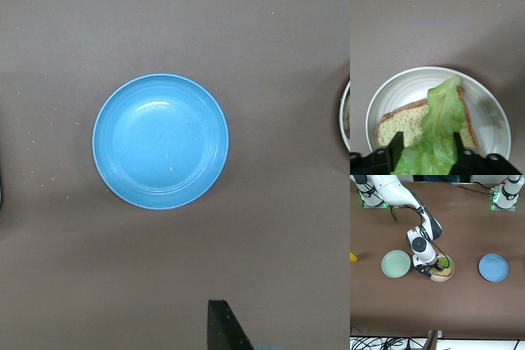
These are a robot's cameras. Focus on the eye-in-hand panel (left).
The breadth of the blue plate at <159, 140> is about 0.199 metres.
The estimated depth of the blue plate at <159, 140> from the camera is 0.558 metres.
